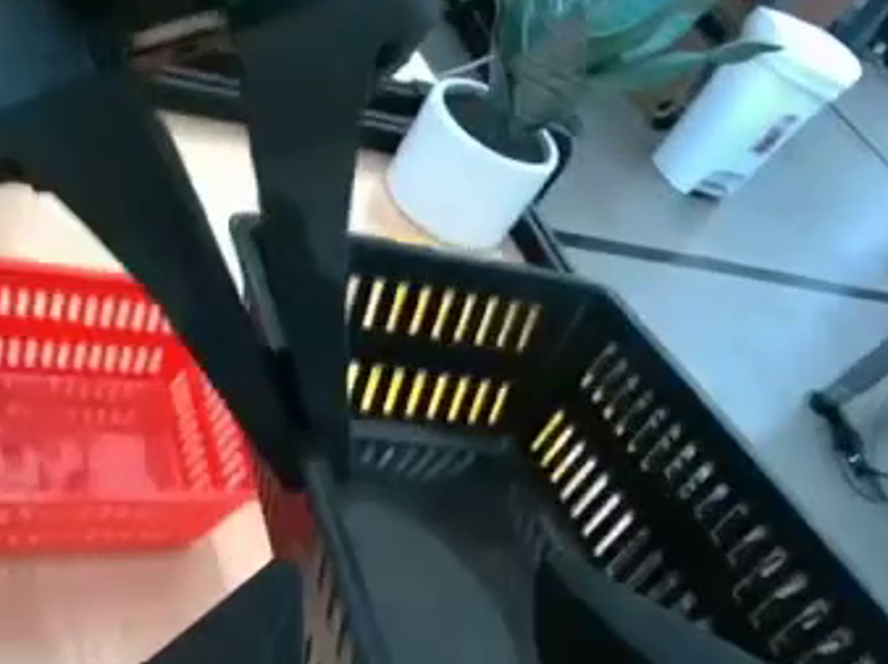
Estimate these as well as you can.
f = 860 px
The black basket at (539,439) — how far ahead of the fingertips along the approach axis? Tell me briefly.
About 4.5 in, forward only.
Verify: TCP axis passes within 1.1 in of the black basket at (539,439).
Nope.
how far till the fingertips are even with the red basket at (32,436)
Tell me briefly.
9.4 in ahead.
What side-to-side motion aligns the claw with the red basket at (32,436)? Tell me briefly.
Approximately 5.4 in left.
